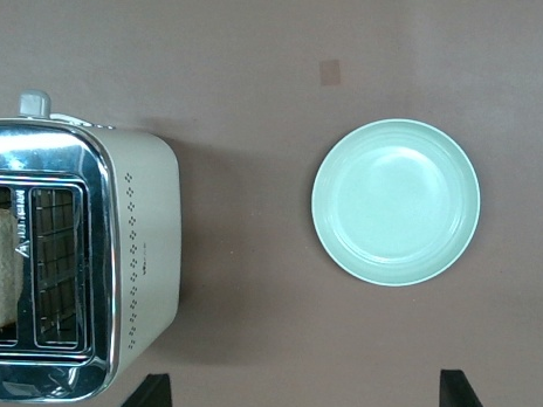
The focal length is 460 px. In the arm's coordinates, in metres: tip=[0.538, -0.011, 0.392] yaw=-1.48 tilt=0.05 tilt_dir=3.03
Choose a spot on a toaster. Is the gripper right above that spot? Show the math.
Toaster: pixel (90, 191)
Spot straight below the gripper: (331, 220)
Offset right in the image ≈ -0.196 m
Offset up in the image ≈ 0.054 m
Image right, in the arm's axes = (cos(yaw), sin(yaw)) = (cos(-1.48), sin(-1.48)) = (0.091, -0.996)
Image up, in the arm's axes = (-sin(yaw), cos(yaw)) = (0.996, 0.091)
Move = offset right × image right + offset up × image up = -0.196 × (0.091, -0.996) + 0.054 × (0.996, 0.091) = (0.036, 0.200) m
Goal = tip + move = (0.538, -0.011) + (0.036, 0.200) = (0.574, 0.189) m
Distance to move = √(0.036² + 0.200²) = 0.203 m
Lined up (within 0.02 m)? 0.203 ≥ 0.02, so no
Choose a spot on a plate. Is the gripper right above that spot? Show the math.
Plate: pixel (397, 185)
Spot straight below the gripper: (331, 220)
Offset right in the image ≈ 0.080 m
Offset up in the image ≈ 0.040 m
Image right, in the arm's axes = (cos(yaw), sin(yaw)) = (cos(-1.48), sin(-1.48)) = (0.091, -0.996)
Image up, in the arm's axes = (-sin(yaw), cos(yaw)) = (0.996, 0.091)
Move = offset right × image right + offset up × image up = 0.080 × (0.091, -0.996) + 0.040 × (0.996, 0.091) = (0.047, -0.076) m
Goal = tip + move = (0.538, -0.011) + (0.047, -0.076) = (0.585, -0.087) m
Distance to move = √(0.047² + (-0.076)²) = 0.089 m
Lined up (within 0.02 m)? 0.089 ≥ 0.02, so no
